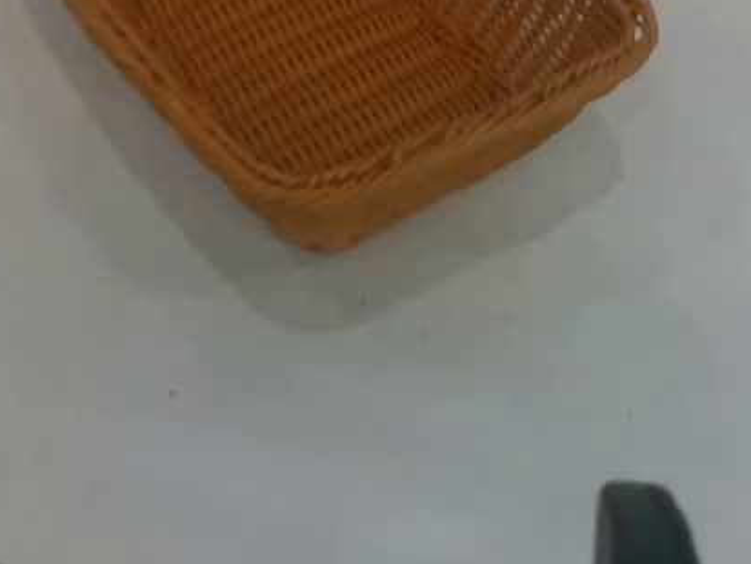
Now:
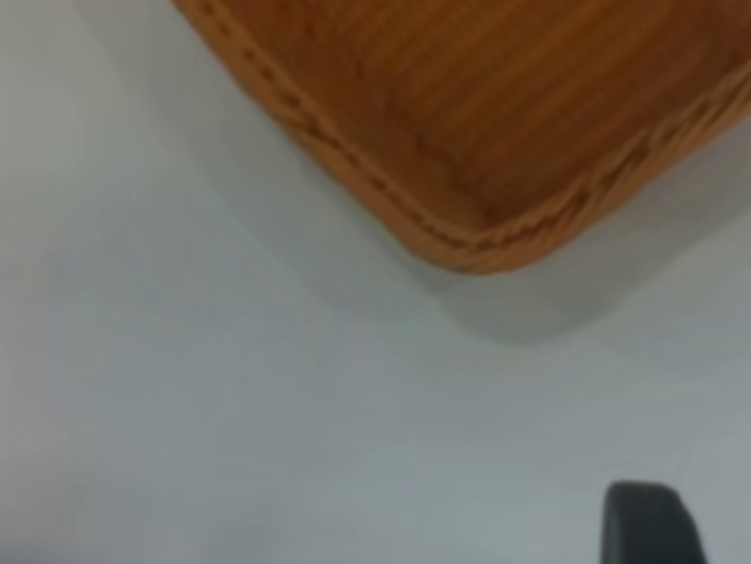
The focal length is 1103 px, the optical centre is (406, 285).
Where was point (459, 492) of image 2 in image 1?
[232, 448]
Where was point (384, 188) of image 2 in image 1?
[215, 135]
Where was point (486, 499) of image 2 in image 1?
[257, 456]
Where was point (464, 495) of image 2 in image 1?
[237, 452]
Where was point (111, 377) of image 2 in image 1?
out of view
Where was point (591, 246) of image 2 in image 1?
[380, 257]
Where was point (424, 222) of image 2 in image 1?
[248, 165]
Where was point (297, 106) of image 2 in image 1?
[144, 64]
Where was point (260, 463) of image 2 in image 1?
[40, 406]
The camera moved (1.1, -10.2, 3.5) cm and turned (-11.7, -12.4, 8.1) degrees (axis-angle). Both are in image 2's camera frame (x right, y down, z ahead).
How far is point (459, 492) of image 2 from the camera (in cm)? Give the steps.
Match in image 1: (232, 448)
Lens distortion: small
Without the rotation = (232, 448) rotated by (11.7, 12.4, -8.1) degrees = (481, 227)
Parallax in y = 227 - 492 = -265 px
Pixels from centre = 227 - 285 = -58 px
Depth = (focal length * move down - pixels from centre * move ahead) / parallax = (1103 * (-10.2) - (-58) * 3.5) / (-265) = (-11250.6 - (-203)) / (-265) = -11047.6 / (-265) = 41.7 cm
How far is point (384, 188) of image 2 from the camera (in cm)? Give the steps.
Match in image 1: (215, 135)
Lens distortion: small
Without the rotation = (215, 135) rotated by (11.7, 12.4, -8.1) degrees = (416, -87)
Parallax in y = -87 - 188 = -275 px
Pixels from centre = -87 - 285 = -372 px
Depth = (focal length * move down - pixels from centre * move ahead) / parallax = (1103 * (-10.2) - (-372) * 3.5) / (-275) = (-11250.6 - (-1302)) / (-275) = -9948.6 / (-275) = 36.2 cm
